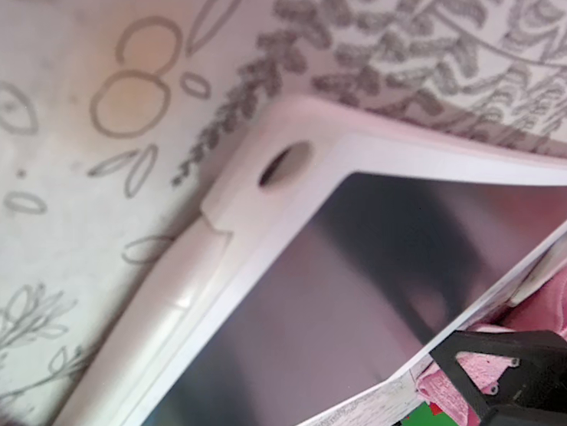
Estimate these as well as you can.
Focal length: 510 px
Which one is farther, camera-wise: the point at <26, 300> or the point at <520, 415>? The point at <520, 415>.
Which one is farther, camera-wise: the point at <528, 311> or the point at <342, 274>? The point at <528, 311>.
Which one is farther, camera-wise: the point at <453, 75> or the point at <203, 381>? The point at <203, 381>.
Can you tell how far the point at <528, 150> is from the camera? 15.2 centimeters.
